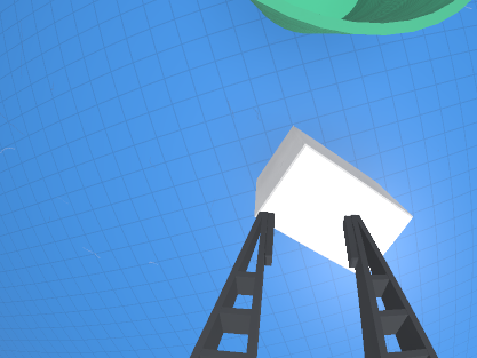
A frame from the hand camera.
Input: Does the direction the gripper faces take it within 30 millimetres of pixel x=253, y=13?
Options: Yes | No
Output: No
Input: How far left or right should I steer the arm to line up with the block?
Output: Right: 7 millimetres.
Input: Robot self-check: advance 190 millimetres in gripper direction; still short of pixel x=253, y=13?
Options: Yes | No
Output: No
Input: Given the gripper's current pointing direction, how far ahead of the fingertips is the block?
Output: 17 millimetres.
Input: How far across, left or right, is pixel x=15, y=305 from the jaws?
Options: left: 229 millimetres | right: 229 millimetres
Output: left: 229 millimetres
